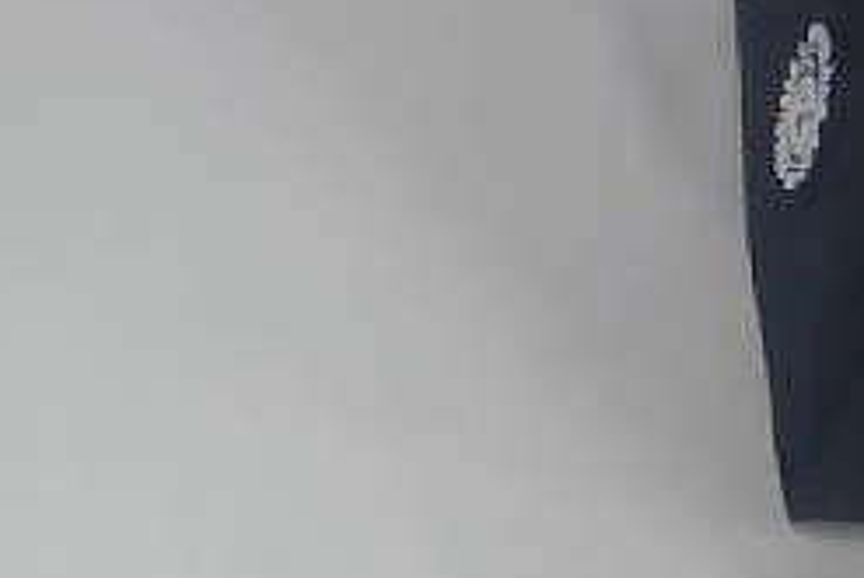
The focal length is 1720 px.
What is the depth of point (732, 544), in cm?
39.0
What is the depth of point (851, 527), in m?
0.390
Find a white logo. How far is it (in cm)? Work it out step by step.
Pixel: (806, 103)
Edges: (785, 186), (824, 26)
Apparent size = √((824 − 785)² + (186 − 26)²) = 165 px
Real size ≈ 3.7 cm
Distance = focal length × real size / apparent size = 1720 × 3.7 / 165 = 38.6 cm
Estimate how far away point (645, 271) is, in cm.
44.0
